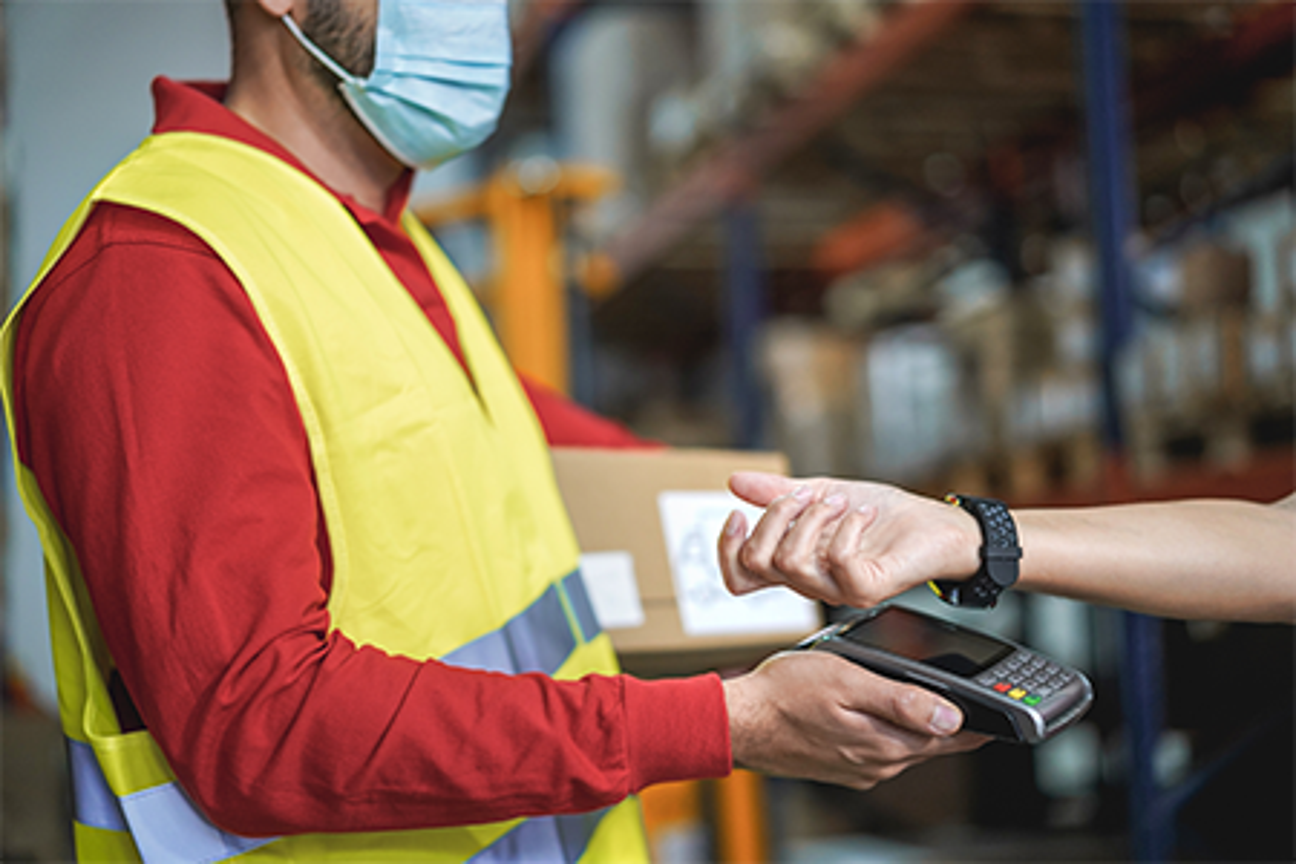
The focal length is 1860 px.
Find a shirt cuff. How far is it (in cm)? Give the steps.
Position in the image: (678, 730)
Endpoints: (675, 681), (678, 779)
Size in pixels = √((678 − 675)² + (779 − 681)²) = 98 px
Physical size ≈ 5.7 cm
Depth = focal length × physical size / size in pixels = 1860 × 5.7 / 98 = 108.2 cm
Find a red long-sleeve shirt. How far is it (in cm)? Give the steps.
Position in the image: (257, 557)
Endpoints: (50, 275), (505, 816)
Size in pixels = √((505 − 50)² + (816 − 275)²) = 707 px
Physical size ≈ 40.3 cm
Depth = focal length × physical size / size in pixels = 1860 × 40.3 / 707 = 106.0 cm
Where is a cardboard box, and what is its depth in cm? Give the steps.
Position in the image: (672, 557)
Endpoints: (594, 450), (747, 663)
Size in pixels = √((747 − 594)² + (663 − 450)²) = 262 px
Physical size ≈ 21.4 cm
Depth = focal length × physical size / size in pixels = 1860 × 21.4 / 262 = 151.9 cm
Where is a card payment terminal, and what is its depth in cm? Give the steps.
Position in the image: (963, 672)
Endpoints: (830, 626), (1084, 712)
Size in pixels = √((1084 − 830)² + (712 − 626)²) = 268 px
Physical size ≈ 16.0 cm
Depth = focal length × physical size / size in pixels = 1860 × 16.0 / 268 = 111.0 cm
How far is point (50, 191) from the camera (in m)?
1.385
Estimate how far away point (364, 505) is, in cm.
115.0
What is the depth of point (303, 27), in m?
1.308
